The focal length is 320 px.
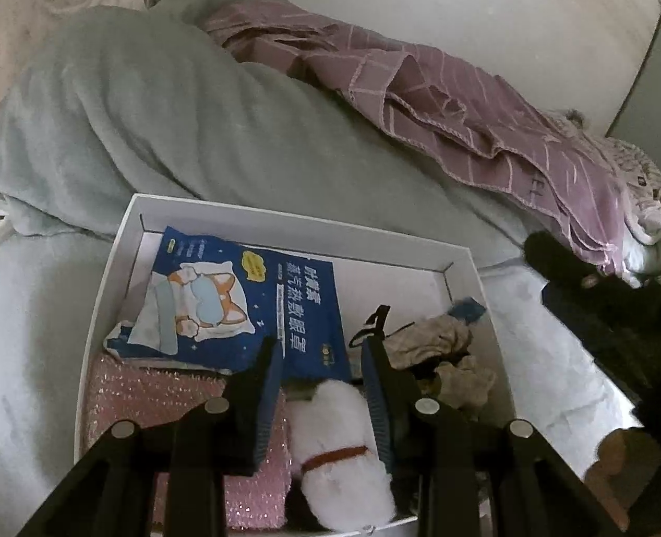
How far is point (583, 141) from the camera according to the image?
0.623m

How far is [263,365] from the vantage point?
3.61 inches

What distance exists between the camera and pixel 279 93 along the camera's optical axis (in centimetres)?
21.3

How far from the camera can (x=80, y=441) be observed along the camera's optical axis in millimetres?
97

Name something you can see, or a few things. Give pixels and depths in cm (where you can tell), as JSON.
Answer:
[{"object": "grey-green blanket", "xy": [130, 121], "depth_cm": 16.6}, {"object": "white plush toy", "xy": [339, 450], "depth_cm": 13.1}, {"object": "white box", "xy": [292, 221], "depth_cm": 21.2}, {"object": "pink ruffled garment", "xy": [26, 1]}, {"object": "purple checked blanket", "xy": [469, 106]}, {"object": "blue eye-mask packet", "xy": [229, 299], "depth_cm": 18.3}]

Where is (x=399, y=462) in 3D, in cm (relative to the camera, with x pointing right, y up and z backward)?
(1.6, -4.4, -6.3)

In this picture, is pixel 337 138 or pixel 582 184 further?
pixel 582 184

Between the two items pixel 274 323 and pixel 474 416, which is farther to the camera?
pixel 274 323

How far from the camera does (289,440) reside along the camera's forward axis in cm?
13.8

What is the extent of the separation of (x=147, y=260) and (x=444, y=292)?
241mm

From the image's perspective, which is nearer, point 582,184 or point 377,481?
point 377,481

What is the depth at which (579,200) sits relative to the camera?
0.299 m

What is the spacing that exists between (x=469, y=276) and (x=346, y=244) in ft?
0.361

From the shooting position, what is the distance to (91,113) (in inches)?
5.91

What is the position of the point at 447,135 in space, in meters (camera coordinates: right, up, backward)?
(0.100, 0.111, -0.241)

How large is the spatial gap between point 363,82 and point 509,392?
250mm

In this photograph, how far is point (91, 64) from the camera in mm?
140

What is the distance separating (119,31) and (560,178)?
438mm
